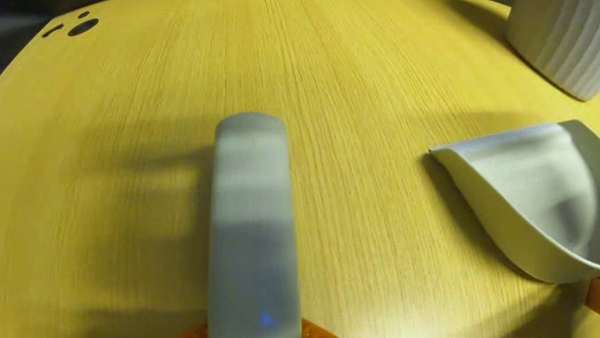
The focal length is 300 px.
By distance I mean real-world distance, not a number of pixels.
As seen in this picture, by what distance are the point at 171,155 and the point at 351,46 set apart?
0.669 feet

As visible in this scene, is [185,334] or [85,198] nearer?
[185,334]

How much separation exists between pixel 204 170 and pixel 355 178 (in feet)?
0.315

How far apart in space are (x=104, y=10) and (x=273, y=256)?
508 mm

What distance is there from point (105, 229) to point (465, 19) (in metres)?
0.528

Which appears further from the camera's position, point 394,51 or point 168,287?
point 394,51

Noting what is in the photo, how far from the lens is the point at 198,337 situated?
0.103 meters

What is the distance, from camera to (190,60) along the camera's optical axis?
0.247 meters

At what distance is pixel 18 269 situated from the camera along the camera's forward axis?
0.125 meters

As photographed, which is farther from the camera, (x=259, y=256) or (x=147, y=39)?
(x=147, y=39)

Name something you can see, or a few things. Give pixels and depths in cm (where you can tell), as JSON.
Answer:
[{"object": "wooden desktop", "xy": [103, 172], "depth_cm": 17.7}, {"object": "dustpan", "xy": [550, 197]}, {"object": "bin", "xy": [574, 15]}, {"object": "small white broom", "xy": [253, 239], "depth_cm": 11.2}]

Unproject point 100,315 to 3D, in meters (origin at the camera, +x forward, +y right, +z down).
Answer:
(0.122, -0.110, 0.095)

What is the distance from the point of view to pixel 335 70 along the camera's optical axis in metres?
0.242

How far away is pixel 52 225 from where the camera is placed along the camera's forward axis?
0.148 meters

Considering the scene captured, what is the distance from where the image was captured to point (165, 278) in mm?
141

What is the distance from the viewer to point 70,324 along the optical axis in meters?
0.114

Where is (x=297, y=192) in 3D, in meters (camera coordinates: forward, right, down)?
(0.176, -0.002, 0.016)

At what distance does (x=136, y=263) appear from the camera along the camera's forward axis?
14.3cm
